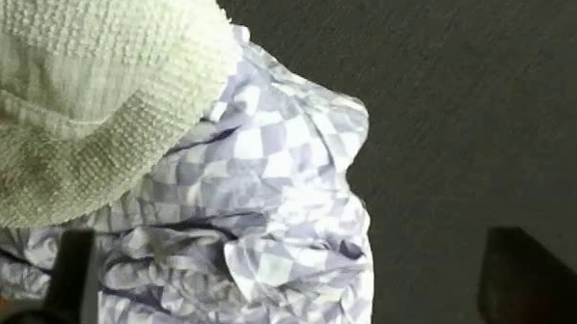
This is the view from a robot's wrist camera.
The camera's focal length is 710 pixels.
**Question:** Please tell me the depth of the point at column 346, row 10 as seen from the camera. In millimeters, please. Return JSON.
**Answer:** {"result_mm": 1258}

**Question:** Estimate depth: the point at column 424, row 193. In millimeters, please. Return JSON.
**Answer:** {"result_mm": 1473}

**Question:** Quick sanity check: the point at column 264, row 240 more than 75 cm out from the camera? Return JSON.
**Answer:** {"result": false}

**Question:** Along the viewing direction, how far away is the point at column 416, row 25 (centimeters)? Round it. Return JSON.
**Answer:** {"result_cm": 133}

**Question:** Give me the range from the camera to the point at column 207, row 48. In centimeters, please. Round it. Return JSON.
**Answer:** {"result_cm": 33}

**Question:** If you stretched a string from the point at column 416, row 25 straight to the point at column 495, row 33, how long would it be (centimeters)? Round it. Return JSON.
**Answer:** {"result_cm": 18}

